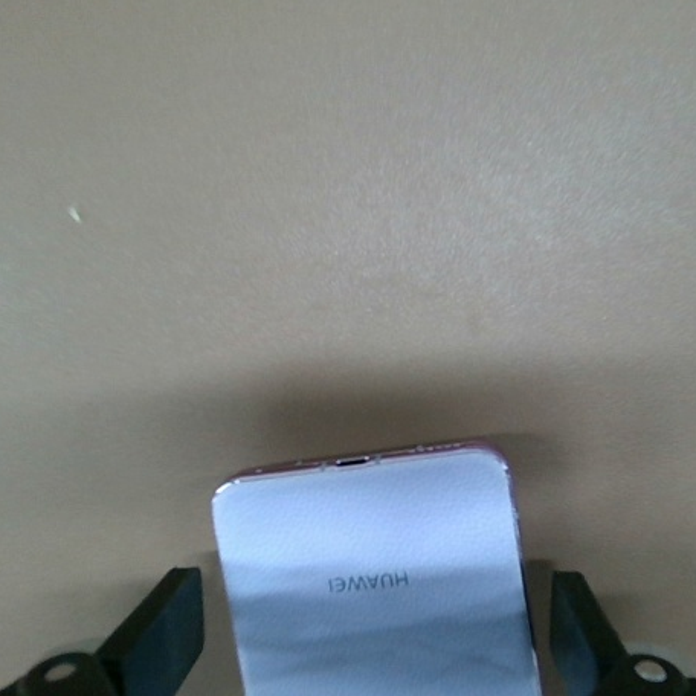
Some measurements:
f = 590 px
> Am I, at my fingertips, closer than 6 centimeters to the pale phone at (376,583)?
Yes.
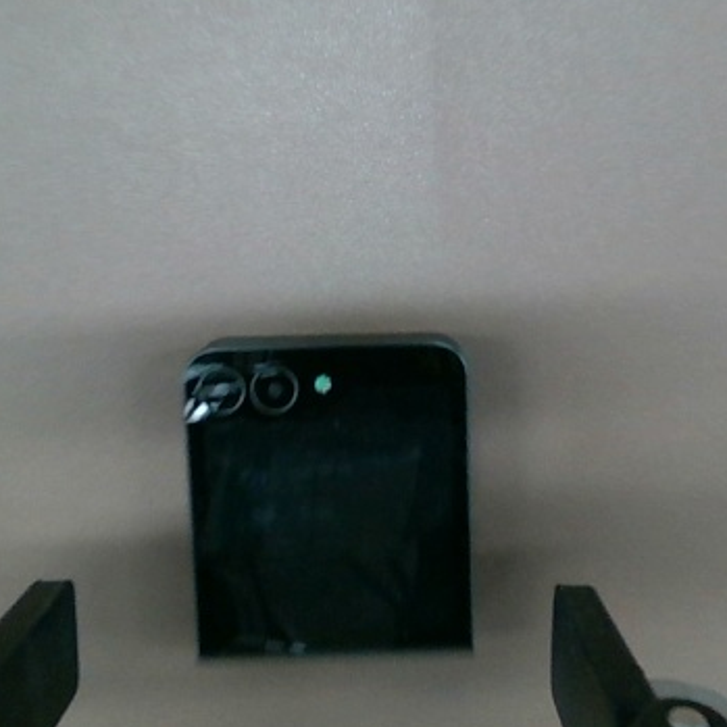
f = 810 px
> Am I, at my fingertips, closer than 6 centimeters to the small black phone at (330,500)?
Yes.
